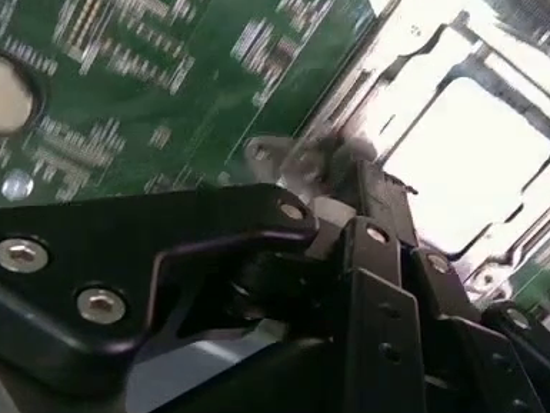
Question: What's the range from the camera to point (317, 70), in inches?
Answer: 6.0 inches

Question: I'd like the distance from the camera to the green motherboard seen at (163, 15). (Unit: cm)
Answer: 14.7 centimetres

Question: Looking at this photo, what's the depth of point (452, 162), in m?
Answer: 0.156 metres

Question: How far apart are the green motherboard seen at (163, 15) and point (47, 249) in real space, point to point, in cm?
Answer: 8.7 centimetres

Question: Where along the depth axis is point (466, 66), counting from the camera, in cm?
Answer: 14.5 centimetres

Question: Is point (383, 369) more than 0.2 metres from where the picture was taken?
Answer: No

